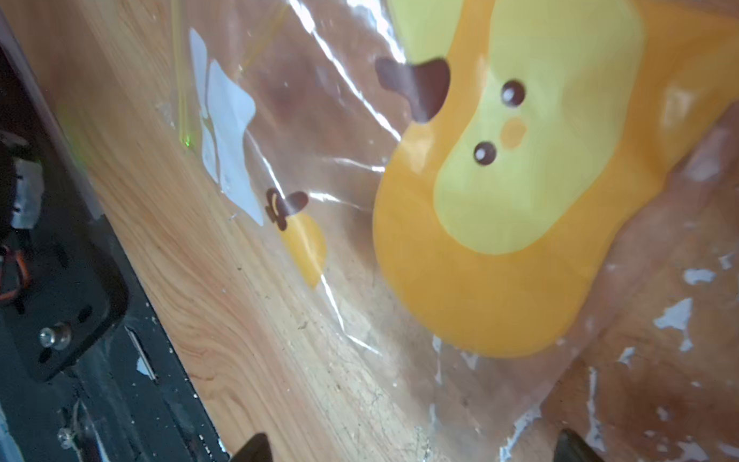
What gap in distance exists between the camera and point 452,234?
11.7 centimetres

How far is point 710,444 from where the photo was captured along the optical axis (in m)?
0.106

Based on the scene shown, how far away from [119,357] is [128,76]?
5.57 inches

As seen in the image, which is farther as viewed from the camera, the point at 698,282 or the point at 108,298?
the point at 108,298

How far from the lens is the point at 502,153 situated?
0.111m

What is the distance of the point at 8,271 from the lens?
0.222m

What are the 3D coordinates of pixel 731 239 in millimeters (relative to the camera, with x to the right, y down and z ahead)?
(125, 3, 109)

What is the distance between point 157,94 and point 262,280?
11.3 cm

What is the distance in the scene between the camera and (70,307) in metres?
0.211

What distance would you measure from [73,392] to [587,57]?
280 mm

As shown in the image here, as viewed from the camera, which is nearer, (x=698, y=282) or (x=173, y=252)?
(x=698, y=282)

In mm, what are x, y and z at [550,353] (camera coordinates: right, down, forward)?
(69, 43, 127)

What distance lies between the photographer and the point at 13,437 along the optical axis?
0.228 metres

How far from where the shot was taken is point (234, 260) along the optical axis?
184 millimetres

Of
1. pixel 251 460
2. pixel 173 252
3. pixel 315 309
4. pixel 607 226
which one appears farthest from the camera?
pixel 173 252

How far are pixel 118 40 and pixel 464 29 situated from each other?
20.8cm

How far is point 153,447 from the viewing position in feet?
0.634

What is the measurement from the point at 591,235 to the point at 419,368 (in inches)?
3.21

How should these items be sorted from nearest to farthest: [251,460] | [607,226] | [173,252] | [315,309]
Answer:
[251,460], [607,226], [315,309], [173,252]

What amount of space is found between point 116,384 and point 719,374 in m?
0.271

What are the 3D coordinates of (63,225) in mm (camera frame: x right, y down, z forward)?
(-162, -2, 217)

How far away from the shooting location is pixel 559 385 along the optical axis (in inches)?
4.93

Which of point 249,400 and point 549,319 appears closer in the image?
point 549,319
